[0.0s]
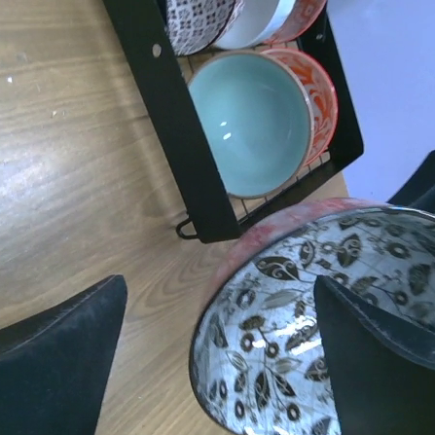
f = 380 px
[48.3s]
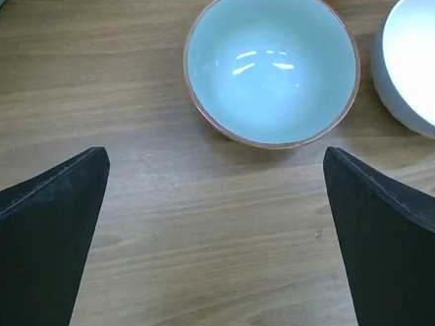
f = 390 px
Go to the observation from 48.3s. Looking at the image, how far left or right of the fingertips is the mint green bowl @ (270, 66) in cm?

3.7 centimetres to the right

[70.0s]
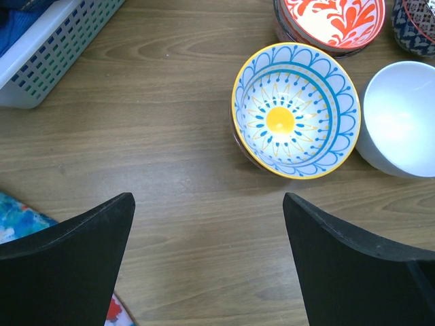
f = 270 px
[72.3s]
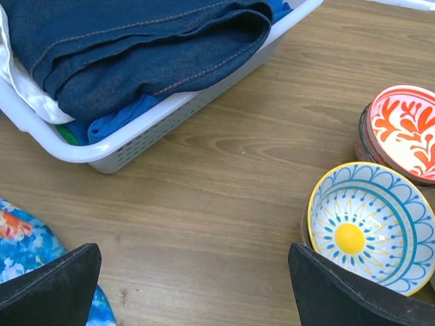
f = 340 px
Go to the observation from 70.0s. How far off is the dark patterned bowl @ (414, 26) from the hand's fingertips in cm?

About 30.9 centimetres

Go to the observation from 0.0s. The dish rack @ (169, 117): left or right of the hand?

Left

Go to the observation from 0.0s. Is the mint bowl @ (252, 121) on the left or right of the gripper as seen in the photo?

Right

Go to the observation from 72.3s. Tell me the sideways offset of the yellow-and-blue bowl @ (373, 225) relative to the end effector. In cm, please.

17.1 centimetres to the right

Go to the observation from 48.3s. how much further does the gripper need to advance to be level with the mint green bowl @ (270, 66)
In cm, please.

About 13.5 centimetres

